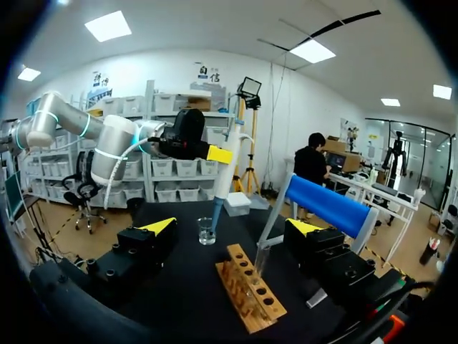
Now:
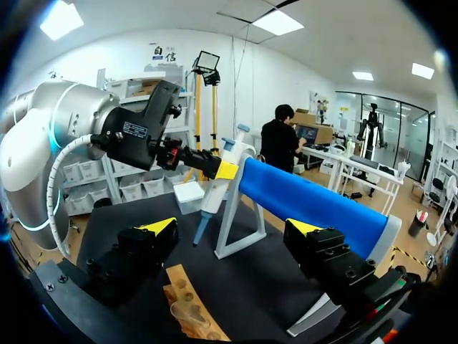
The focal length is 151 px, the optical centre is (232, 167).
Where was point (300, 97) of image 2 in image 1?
[331, 124]
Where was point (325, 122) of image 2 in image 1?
[354, 150]
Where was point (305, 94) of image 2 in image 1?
[337, 122]
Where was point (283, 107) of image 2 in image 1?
[315, 136]
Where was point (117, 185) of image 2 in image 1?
[153, 188]
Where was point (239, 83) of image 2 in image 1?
[276, 108]
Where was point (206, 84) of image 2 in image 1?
[247, 107]
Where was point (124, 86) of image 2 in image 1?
[172, 100]
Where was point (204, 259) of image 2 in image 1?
[248, 248]
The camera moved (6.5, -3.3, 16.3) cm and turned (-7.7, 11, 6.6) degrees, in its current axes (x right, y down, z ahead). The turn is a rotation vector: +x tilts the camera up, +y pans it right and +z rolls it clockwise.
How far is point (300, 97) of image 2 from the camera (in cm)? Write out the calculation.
Same point in image 1: (331, 124)
Lens distortion: too large to triangulate
Depth ~ 326.6 cm
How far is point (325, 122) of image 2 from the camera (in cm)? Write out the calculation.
Same point in image 1: (354, 150)
Lens distortion: too large to triangulate
Depth ~ 413.1 cm
